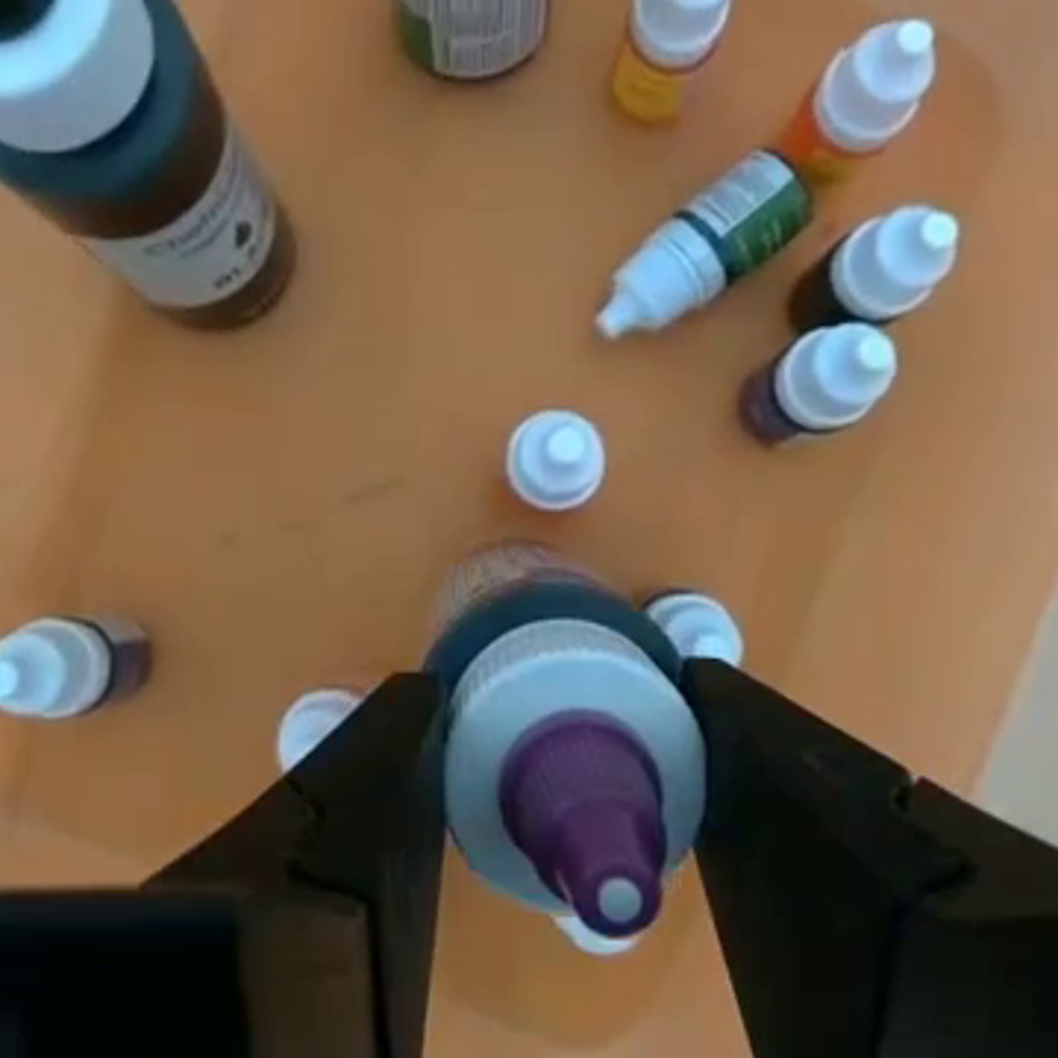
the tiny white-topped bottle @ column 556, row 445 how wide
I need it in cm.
1.7 cm
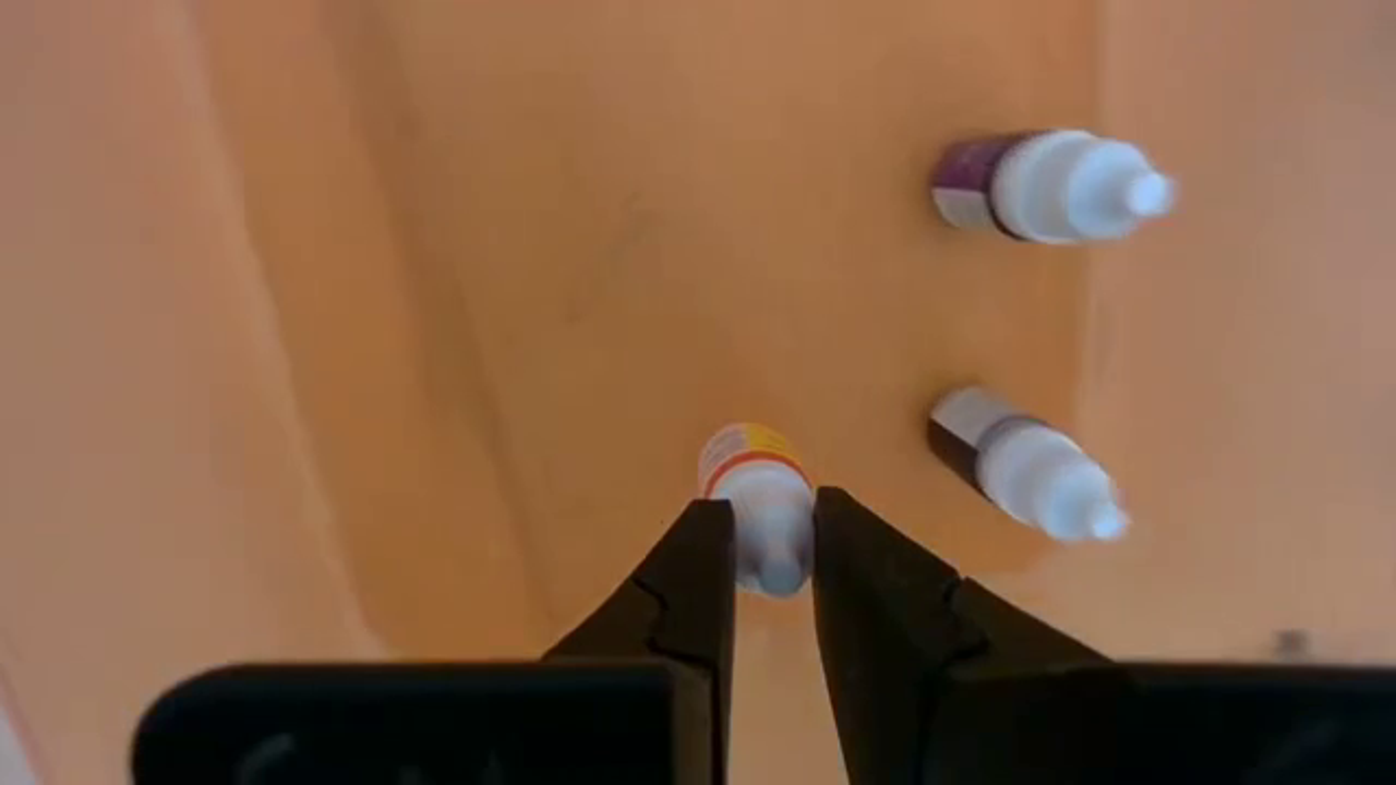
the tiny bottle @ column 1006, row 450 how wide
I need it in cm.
1.8 cm
